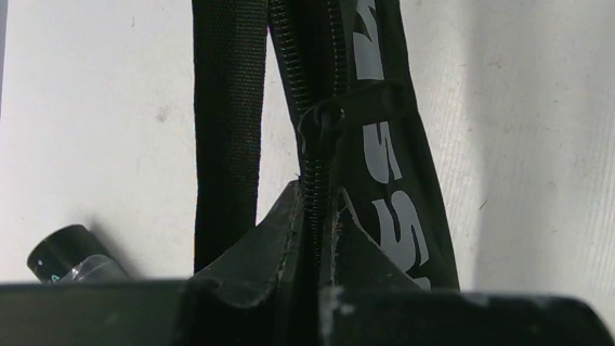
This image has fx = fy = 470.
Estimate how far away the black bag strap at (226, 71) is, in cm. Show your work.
True size ≈ 1.8 cm
Opposite edges: (193, 70), (265, 74)
Apparent size = √((265 - 193)² + (74 - 70)²) = 72 px
Depth = focal length · true size / apparent size = 470 · 1.8 / 72 = 11.8 cm
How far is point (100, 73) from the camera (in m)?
0.515
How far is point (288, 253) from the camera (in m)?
0.091
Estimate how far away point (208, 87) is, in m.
0.117
